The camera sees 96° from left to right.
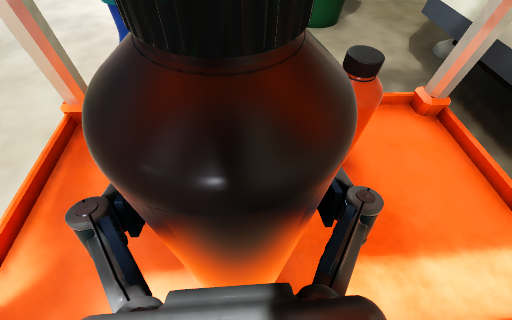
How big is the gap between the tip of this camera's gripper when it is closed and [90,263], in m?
0.236

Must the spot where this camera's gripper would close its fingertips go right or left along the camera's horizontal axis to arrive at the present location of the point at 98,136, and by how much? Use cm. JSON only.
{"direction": "left", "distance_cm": 2.5}

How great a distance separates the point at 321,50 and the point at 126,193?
0.066 metres

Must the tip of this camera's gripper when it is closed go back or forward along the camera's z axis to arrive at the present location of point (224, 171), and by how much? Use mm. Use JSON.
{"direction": "back", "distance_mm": 86}

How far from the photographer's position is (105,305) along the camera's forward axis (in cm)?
23.2

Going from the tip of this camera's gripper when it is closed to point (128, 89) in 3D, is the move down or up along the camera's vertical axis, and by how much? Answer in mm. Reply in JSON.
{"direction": "up", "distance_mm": 19}

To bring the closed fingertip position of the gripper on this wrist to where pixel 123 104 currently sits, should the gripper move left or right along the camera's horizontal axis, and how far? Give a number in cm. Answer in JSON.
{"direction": "left", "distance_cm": 1.8}

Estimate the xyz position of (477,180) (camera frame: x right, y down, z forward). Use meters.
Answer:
(0.333, 0.031, 0.346)

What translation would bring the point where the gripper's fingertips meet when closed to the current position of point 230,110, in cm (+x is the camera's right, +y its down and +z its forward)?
(0.8, -1.3, -8.6)

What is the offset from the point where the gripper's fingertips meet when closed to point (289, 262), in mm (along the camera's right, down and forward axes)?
(52, 116, 129)

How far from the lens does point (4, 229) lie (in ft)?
0.839

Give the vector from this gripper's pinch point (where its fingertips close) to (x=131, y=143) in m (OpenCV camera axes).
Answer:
(-0.015, -0.006, -0.084)

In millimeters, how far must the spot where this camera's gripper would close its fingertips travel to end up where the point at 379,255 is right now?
239

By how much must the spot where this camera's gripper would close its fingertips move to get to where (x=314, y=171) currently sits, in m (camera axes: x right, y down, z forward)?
(0.027, 0.001, -0.079)

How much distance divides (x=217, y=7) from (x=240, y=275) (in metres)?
0.109

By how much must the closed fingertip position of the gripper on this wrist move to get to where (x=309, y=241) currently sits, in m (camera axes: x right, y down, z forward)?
(0.078, 0.097, 0.144)

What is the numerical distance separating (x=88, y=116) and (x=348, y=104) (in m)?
0.071

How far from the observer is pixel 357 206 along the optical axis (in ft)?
0.305

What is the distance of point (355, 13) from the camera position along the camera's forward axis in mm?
1091

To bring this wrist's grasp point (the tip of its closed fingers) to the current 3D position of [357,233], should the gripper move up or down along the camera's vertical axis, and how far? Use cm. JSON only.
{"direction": "down", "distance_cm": 2.7}
